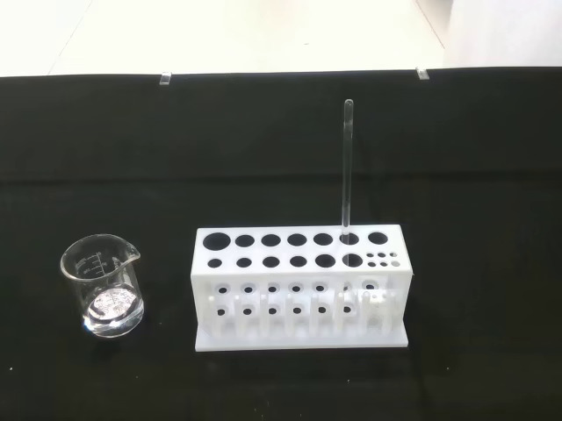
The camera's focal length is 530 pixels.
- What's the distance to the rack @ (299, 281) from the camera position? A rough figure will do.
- about 56 cm
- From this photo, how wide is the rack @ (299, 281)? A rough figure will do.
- about 13 cm
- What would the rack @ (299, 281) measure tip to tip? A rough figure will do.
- about 23 cm
